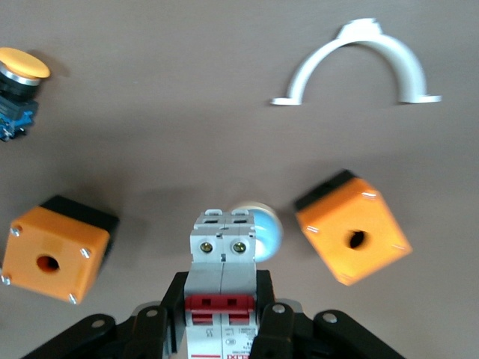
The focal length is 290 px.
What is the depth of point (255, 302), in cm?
13.1
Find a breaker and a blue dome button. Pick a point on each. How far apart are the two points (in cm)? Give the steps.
Breaker: at (222, 287), depth ≈ 13.5 cm
Blue dome button: at (262, 228), depth ≈ 29.4 cm
Offset across the image ≈ 3.0 cm
Depth offset = 29.4 - 13.5 = 15.9 cm
Total distance = √(offset across the image² + depth offset²) = √(3.0² + 15.9²) = 16.2 cm
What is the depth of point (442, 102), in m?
0.289
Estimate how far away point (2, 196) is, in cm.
31.9
